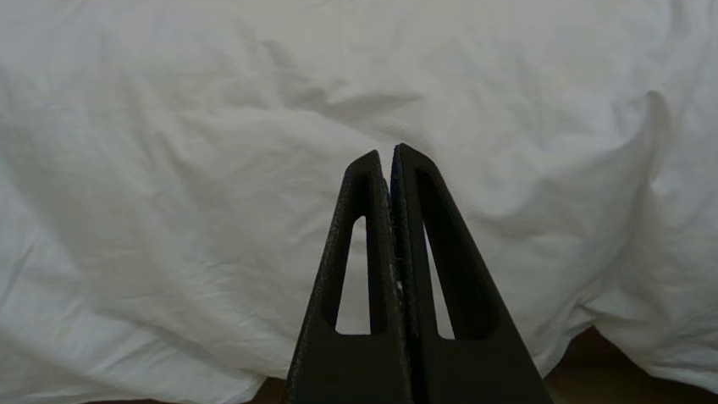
Operator: what is distance of the spot at pixel (183, 39) to the camera
Roughly is fine.
Robot: 21 inches
Operator: Which one is more in the foreground, the spot at pixel (135, 388) or the spot at pixel (156, 133)?
Robot: the spot at pixel (156, 133)
Operator: Find the distance between the spot at pixel (292, 327) and the camera. Roughly is fine.
Robot: 23 inches
Operator: Can you tell how far the spot at pixel (111, 214) is from the camera? Roughly is fine.
Robot: 21 inches
Operator: depth from camera for the spot at pixel (301, 41)
Roughly is fine.
Robot: 21 inches
Operator: Please tell me the depth of the spot at pixel (306, 24) as seen from the camera. Roughly is fine.
Robot: 21 inches
Operator: Q: distance between the spot at pixel (306, 24) and the spot at pixel (135, 388)? Roughly is fine.
Robot: 17 inches
